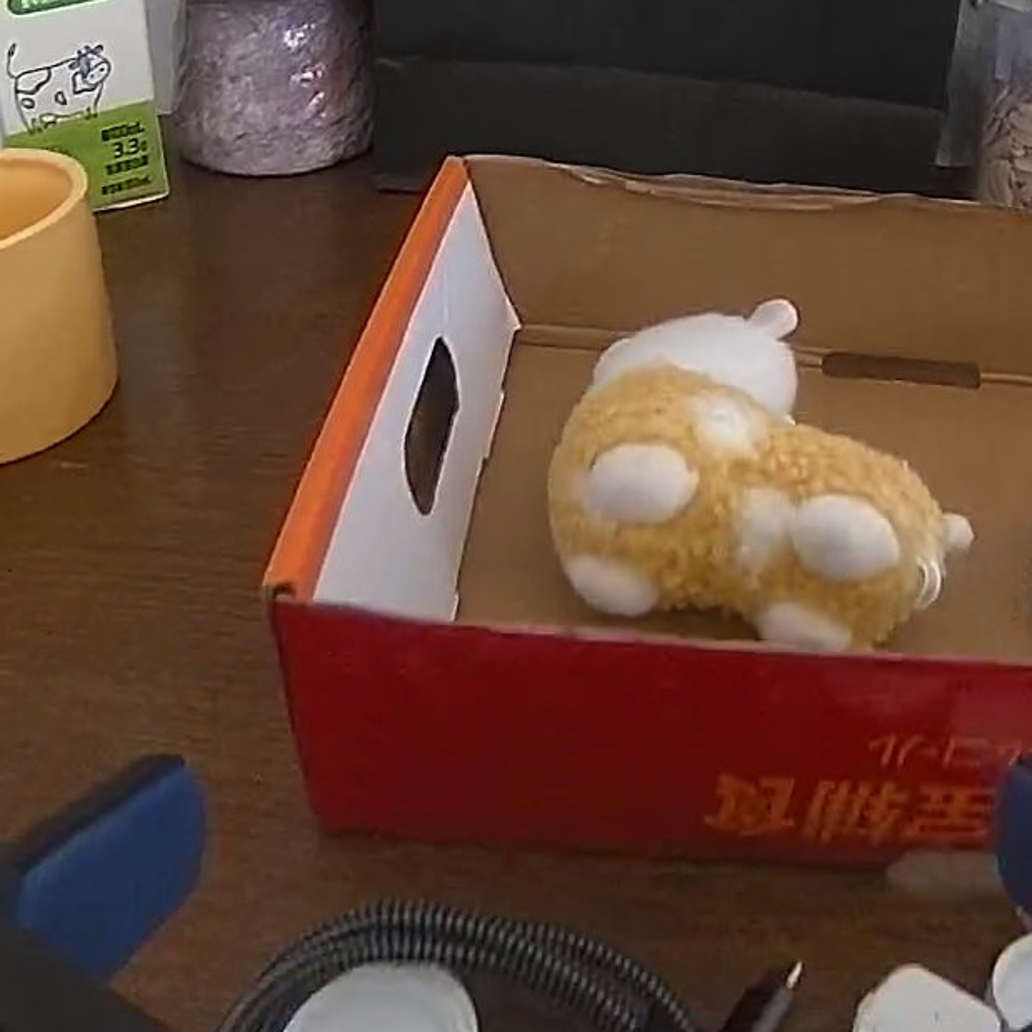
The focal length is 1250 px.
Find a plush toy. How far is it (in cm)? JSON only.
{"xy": [696, 492], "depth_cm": 29.9}
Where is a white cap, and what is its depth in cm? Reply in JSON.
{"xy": [919, 1026], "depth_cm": 21.9}
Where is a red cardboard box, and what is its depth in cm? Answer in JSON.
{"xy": [455, 696], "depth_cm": 23.5}
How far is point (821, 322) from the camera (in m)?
0.435
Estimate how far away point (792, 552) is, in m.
0.294
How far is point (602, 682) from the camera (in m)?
0.230
